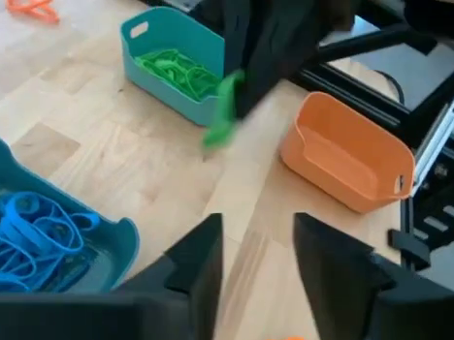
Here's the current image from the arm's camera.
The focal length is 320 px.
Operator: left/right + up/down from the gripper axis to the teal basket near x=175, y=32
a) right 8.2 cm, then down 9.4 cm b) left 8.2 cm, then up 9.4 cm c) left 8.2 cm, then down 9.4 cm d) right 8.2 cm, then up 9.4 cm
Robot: b
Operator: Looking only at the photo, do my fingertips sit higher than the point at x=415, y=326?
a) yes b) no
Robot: a
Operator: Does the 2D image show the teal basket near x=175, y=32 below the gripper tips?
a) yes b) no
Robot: b
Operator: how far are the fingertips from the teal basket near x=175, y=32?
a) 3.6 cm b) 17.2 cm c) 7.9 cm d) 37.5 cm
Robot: d
